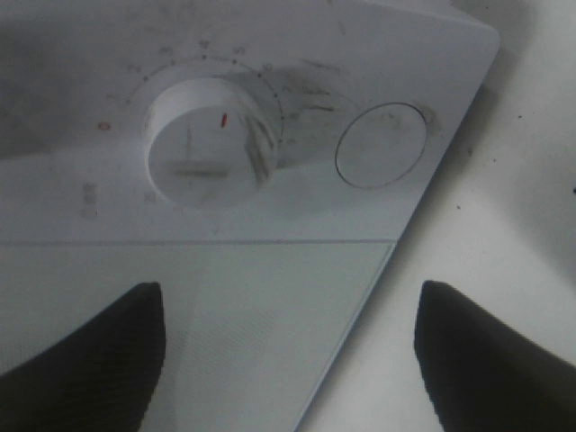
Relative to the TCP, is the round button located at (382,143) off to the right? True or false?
True

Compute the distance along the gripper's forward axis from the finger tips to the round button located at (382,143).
Moving straight along its axis, the tool tip reaches the level of the round button located at (382,143) after 5.2 cm.

